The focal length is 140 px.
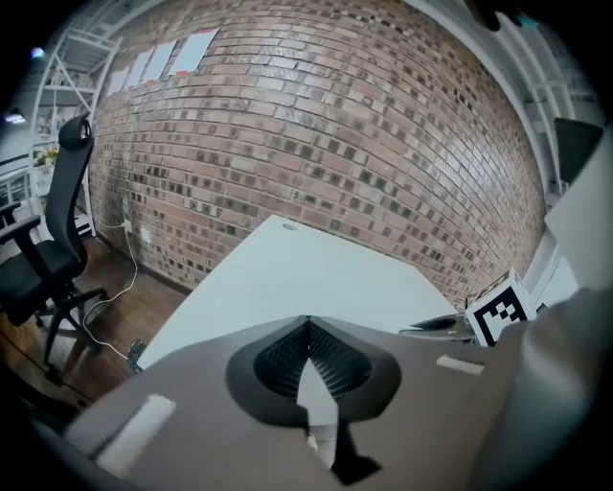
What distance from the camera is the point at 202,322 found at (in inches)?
5.41

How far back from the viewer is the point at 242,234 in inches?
25.74

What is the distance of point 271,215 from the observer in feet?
1.930

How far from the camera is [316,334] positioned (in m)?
0.093

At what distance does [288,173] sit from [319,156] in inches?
5.46

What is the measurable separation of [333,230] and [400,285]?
0.353 metres

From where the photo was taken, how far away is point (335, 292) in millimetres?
283

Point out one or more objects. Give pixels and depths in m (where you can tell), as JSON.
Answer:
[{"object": "office chair", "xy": [57, 240]}, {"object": "brick wall", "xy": [334, 143], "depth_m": 0.496}, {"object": "table", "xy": [307, 273], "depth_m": 0.310}]

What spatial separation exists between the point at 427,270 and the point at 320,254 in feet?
2.569

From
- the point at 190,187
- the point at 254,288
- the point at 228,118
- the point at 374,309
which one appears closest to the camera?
the point at 254,288

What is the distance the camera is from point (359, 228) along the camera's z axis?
63.6 cm

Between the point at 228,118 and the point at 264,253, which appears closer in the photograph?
the point at 264,253

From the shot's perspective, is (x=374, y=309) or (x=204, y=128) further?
(x=204, y=128)

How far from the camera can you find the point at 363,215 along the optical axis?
61.1cm

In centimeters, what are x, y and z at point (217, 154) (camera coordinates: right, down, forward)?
(-37.7, -38.6, 50.9)

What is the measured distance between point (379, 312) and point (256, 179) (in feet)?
2.035

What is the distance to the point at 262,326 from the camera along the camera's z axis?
90 mm

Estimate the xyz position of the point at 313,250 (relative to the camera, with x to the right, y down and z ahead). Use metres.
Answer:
(0.024, 0.019, 0.425)
